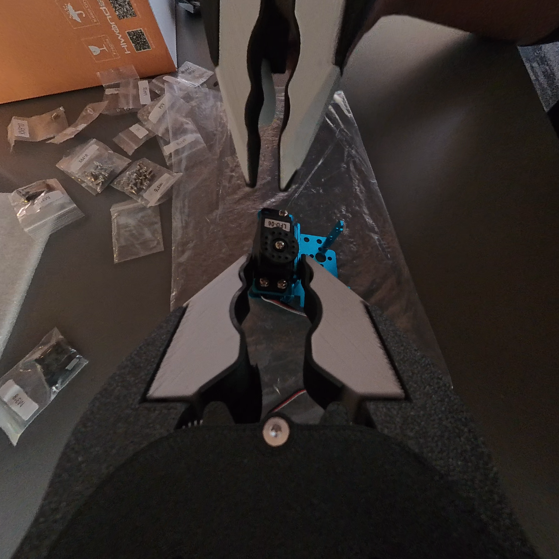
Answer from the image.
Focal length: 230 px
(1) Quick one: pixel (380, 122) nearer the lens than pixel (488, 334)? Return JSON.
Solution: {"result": false}
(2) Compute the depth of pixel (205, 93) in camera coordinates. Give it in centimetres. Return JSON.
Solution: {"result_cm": 24.5}
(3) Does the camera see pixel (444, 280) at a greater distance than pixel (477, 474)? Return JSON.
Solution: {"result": true}
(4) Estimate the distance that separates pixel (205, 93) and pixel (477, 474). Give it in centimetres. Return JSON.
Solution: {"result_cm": 32.8}
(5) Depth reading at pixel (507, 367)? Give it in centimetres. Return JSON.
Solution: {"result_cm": 14.8}
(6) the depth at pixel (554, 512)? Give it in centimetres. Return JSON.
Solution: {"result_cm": 12.4}
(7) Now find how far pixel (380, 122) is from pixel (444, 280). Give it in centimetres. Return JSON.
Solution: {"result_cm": 15.9}
